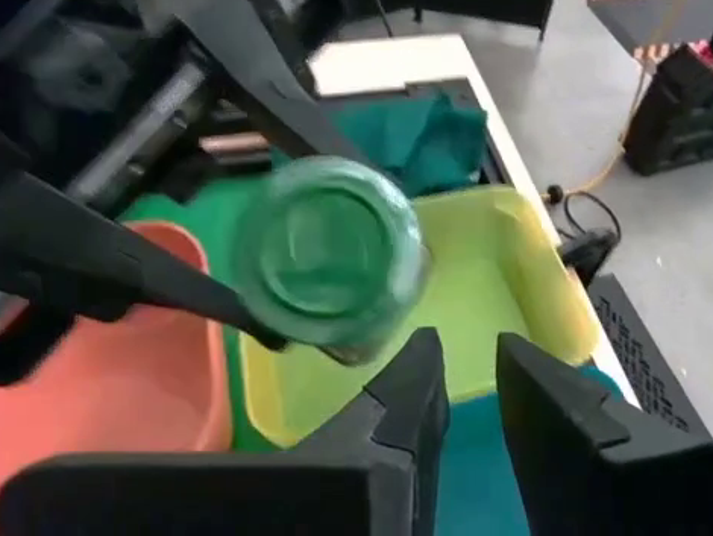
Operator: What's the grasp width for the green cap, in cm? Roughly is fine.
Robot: 4 centimeters.
